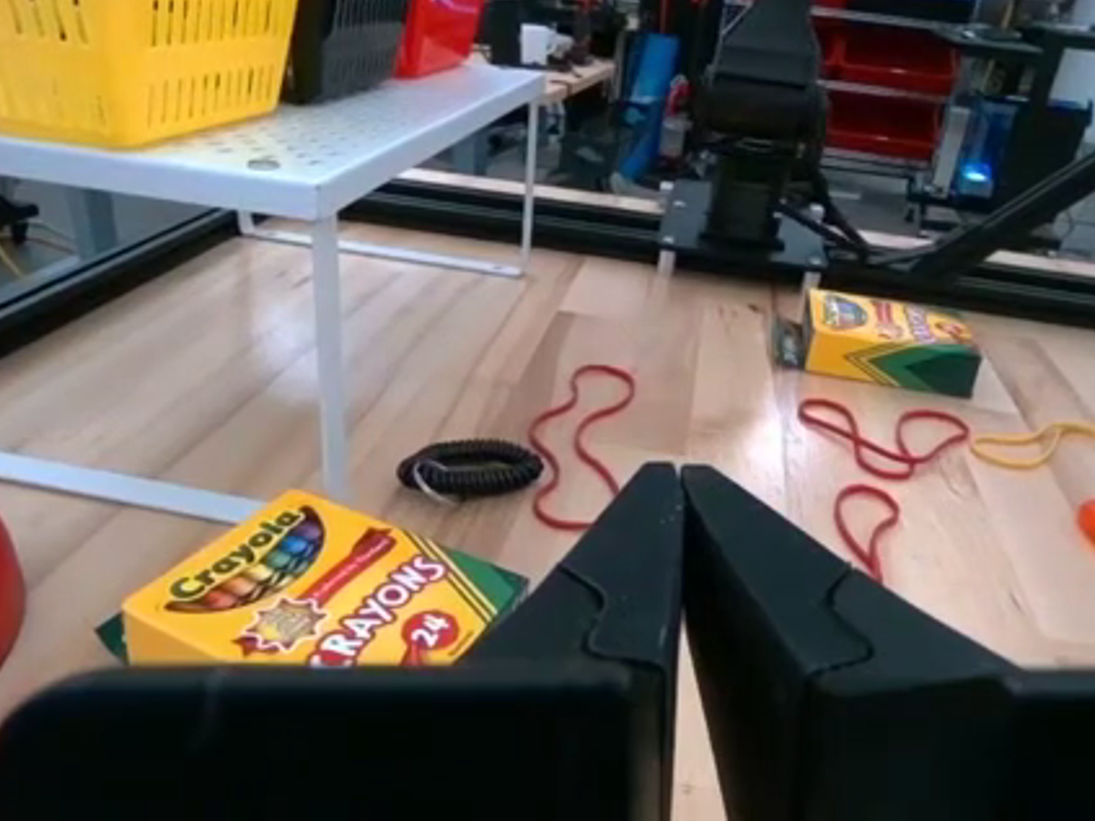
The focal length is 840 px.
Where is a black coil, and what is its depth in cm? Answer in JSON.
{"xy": [469, 467], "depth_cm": 35.6}
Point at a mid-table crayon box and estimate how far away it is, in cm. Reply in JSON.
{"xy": [319, 589], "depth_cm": 25.2}
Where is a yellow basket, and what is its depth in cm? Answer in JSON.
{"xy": [14, 32], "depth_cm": 24.9}
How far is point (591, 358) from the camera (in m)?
0.481
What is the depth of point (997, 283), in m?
0.627
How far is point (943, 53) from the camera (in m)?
3.576
